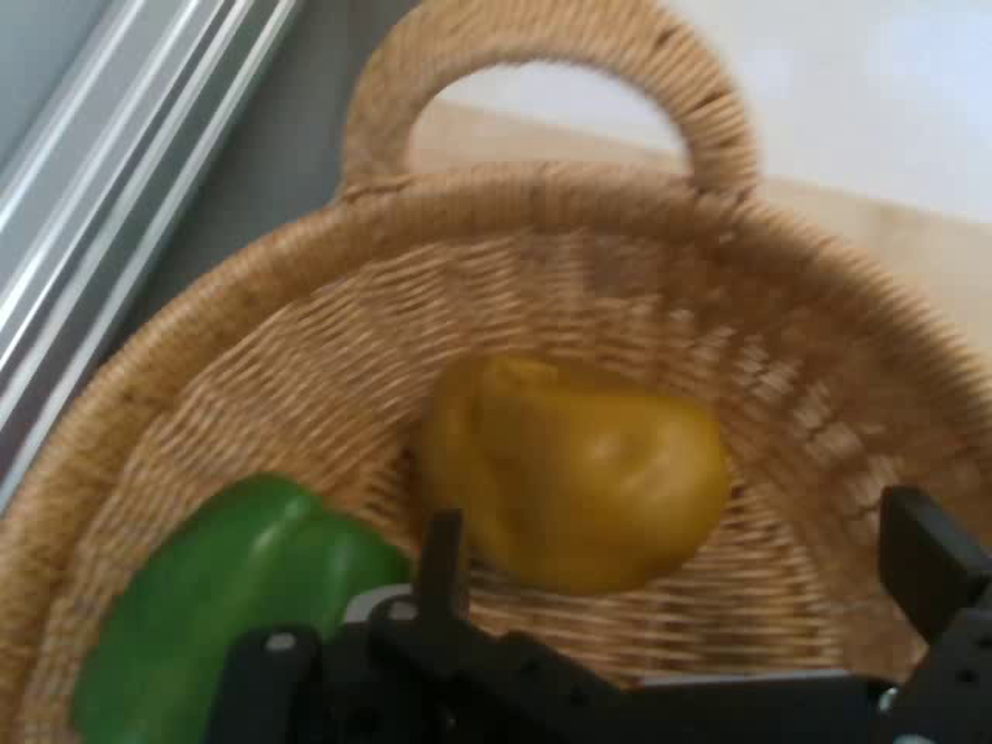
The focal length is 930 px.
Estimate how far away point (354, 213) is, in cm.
23.9
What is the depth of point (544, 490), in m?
0.238
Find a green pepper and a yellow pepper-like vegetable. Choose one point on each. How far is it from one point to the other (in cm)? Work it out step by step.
Green pepper: at (217, 611), depth: about 21.6 cm
Yellow pepper-like vegetable: at (574, 471), depth: about 23.5 cm
Difference across the image: about 8.8 cm
Depth difference = 23.5 - 21.6 = 1.9 cm
Distance = sqrt(difference across the image^2 + depth difference^2) = sqrt(8.8^2 + 1.9^2) = 9.0 cm
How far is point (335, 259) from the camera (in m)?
0.250
